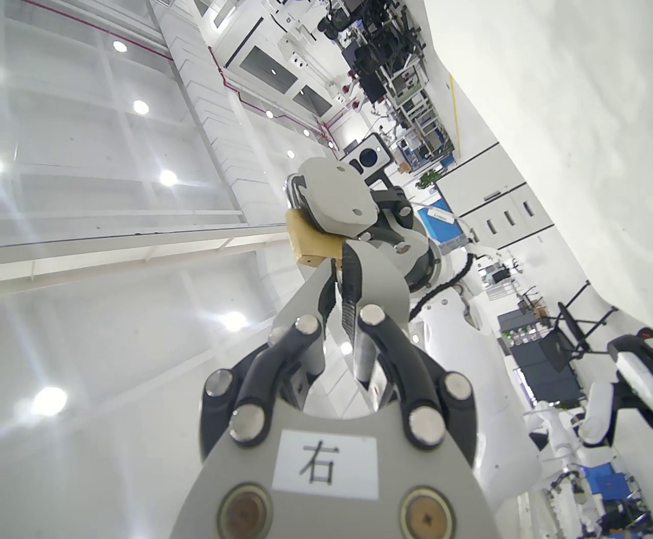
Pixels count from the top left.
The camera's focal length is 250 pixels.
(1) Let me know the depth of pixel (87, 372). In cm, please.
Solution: 220.9 centimeters
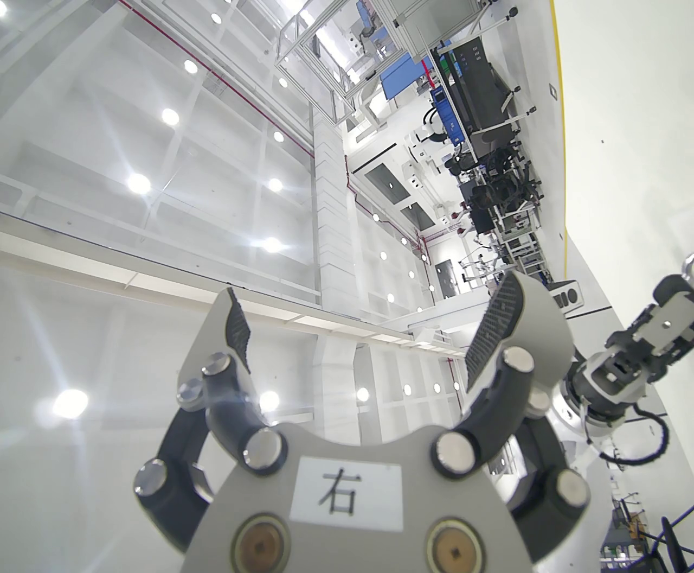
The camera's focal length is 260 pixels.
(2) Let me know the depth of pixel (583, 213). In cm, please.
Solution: 48.4 centimeters
